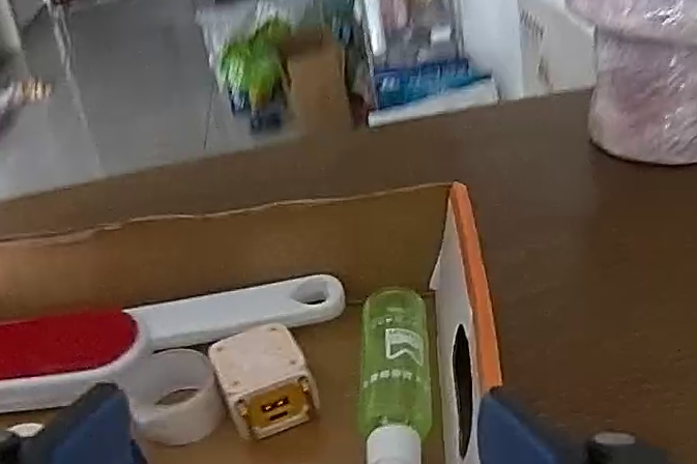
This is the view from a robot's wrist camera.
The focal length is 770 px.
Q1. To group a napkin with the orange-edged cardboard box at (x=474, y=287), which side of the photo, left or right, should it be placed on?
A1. right

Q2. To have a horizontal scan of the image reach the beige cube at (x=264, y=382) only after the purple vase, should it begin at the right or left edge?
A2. right

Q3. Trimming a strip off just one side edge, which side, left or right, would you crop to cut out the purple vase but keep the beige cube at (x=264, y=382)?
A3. right

